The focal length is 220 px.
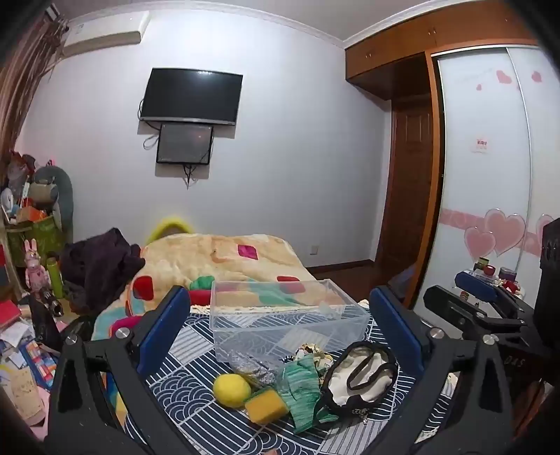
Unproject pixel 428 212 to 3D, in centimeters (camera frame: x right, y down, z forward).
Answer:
(97.5, -9.2, 116.8)

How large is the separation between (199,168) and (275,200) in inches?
26.88

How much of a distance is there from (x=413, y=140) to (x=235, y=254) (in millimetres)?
2140

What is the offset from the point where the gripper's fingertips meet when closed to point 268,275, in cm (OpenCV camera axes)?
(-4.2, 14.5, 64.0)

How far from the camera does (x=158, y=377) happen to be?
0.699ft

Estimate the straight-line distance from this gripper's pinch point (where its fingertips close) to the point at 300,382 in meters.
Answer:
0.183

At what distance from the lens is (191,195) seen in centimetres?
151.5

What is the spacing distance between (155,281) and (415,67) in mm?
2249

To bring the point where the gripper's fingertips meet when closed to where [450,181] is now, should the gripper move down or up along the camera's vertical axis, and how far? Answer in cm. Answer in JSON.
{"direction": "up", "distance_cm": 32.1}

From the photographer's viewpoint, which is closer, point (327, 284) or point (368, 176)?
point (327, 284)

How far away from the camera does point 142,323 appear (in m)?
0.073

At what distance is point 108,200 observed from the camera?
4.045 feet

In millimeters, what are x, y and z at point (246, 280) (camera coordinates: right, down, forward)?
(-112, 178, 688)

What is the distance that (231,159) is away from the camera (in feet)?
5.172

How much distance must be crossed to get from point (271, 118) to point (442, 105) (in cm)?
135.3

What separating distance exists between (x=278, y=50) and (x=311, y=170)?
3.962ft

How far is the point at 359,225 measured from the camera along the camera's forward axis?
7.537ft

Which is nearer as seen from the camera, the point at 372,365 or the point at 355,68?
the point at 372,365

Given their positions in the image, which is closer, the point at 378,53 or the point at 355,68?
the point at 378,53

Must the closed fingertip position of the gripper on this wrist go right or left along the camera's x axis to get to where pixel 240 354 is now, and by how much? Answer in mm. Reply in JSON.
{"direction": "left", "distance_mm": 55}

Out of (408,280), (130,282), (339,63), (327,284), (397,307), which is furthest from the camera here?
(339,63)

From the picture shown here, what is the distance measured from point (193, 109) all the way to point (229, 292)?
1419mm

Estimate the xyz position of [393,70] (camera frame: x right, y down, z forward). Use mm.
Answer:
(1015, -1400, 1354)

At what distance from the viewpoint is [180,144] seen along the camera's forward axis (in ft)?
4.335

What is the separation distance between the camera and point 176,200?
1.476 meters

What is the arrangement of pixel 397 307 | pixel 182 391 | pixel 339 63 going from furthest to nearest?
pixel 339 63 > pixel 182 391 > pixel 397 307

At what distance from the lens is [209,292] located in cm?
57.8
